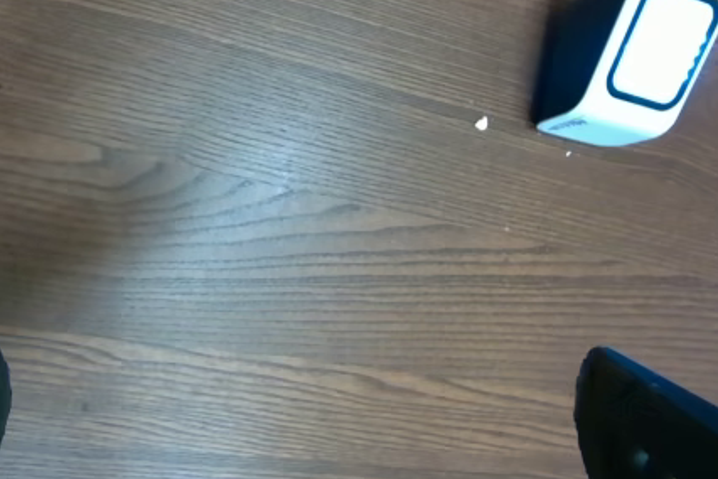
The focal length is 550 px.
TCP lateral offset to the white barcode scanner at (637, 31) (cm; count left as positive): -24.7
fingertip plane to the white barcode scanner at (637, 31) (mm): 319
